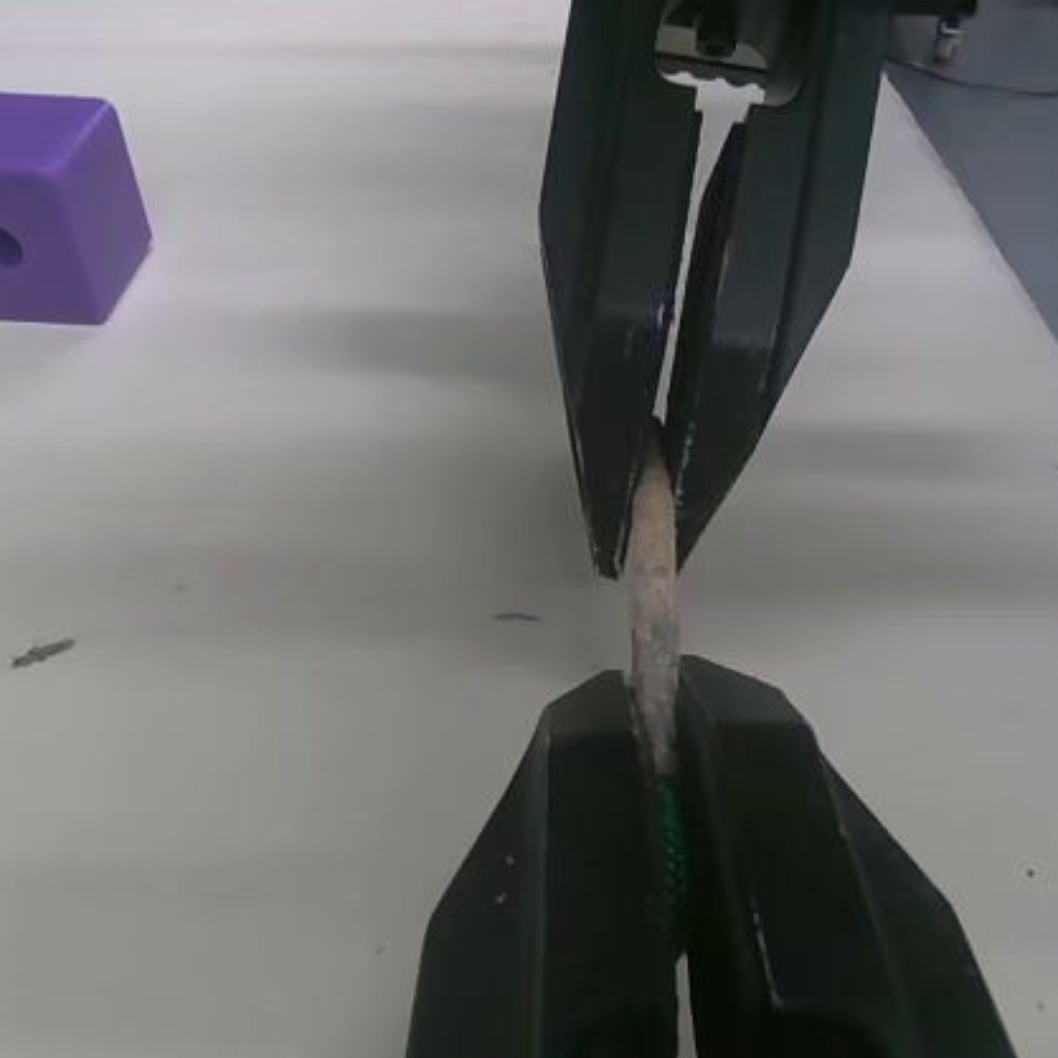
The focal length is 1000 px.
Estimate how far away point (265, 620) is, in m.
0.133
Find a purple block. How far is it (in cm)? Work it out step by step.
Pixel: (19, 204)
Edges: (17, 92), (17, 320)
Size in pixels = 320 - 92 = 228 px
True size: about 3.9 cm
Distance from the camera = focal length * true size / size in pixels = 1000 * 3.9 / 228 = 17.1 cm
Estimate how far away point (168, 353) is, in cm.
17.4
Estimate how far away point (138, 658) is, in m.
0.129
